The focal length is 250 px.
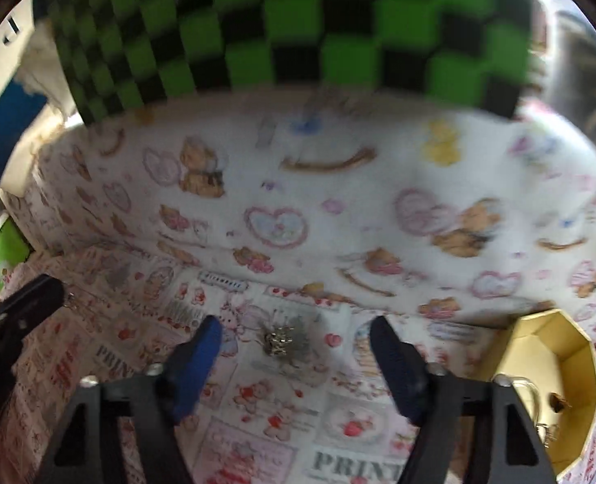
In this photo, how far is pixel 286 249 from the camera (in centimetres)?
14.5

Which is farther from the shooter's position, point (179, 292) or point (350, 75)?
point (179, 292)

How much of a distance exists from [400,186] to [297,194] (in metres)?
0.045

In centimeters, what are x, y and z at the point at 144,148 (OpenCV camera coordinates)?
(-8.3, -5.2, 11.1)

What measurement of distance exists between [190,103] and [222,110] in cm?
1.6

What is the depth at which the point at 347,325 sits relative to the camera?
0.155 metres

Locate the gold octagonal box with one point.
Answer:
(571, 370)

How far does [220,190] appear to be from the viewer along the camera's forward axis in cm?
12.2

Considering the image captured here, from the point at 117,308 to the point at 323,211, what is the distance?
0.187 meters

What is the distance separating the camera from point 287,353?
0.477 ft

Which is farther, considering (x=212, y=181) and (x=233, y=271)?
(x=233, y=271)

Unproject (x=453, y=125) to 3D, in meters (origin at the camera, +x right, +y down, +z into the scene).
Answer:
(0.052, -0.040, 0.065)

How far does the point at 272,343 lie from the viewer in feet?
0.491

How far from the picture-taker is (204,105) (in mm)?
87

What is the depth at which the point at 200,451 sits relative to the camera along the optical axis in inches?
3.90

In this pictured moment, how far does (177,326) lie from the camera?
0.513 feet

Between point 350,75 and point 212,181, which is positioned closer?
point 350,75

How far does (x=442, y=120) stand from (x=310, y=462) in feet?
0.555
